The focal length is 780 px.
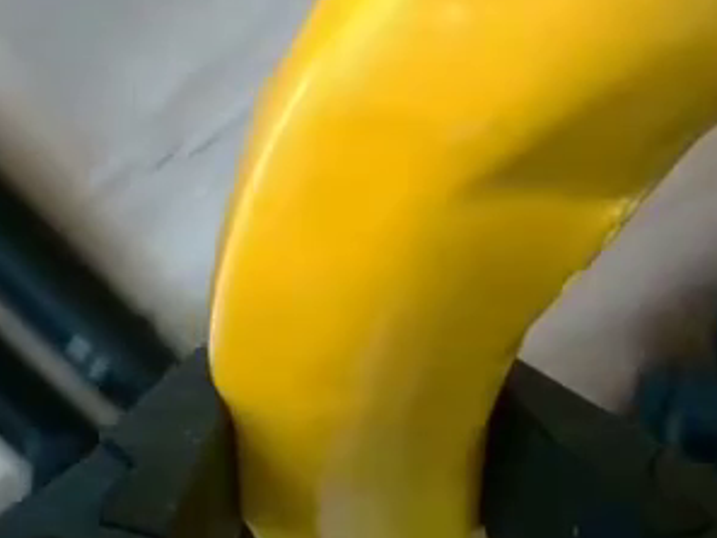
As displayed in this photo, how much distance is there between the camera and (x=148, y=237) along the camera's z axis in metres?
0.213

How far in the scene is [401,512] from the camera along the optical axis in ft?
0.295

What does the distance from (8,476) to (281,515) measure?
0.241m

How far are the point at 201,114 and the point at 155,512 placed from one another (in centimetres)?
13.9

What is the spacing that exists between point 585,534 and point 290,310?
3.3 centimetres

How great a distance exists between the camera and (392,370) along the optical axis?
76 millimetres

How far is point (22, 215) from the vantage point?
0.698 feet

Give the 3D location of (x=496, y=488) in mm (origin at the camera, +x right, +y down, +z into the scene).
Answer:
(16, 26, 93)

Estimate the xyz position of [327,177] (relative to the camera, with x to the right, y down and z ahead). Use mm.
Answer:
(-3, -8, 66)

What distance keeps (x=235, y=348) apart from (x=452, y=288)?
0.023m

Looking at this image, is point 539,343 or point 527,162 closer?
point 527,162

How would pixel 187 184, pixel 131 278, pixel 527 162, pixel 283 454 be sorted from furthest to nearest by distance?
pixel 131 278
pixel 187 184
pixel 283 454
pixel 527 162

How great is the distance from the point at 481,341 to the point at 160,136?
13.9cm

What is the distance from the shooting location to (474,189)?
64 mm

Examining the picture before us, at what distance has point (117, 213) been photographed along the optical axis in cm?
21.1

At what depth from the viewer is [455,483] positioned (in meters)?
0.090

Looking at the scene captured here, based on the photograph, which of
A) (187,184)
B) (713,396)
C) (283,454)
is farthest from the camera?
(187,184)

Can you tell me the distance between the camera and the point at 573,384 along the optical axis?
211 mm

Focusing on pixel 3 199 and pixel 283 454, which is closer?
pixel 283 454

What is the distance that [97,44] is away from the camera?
7.16 inches

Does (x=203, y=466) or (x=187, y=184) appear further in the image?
(x=187, y=184)

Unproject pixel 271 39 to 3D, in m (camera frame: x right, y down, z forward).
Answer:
(-0.020, -0.051, 0.172)
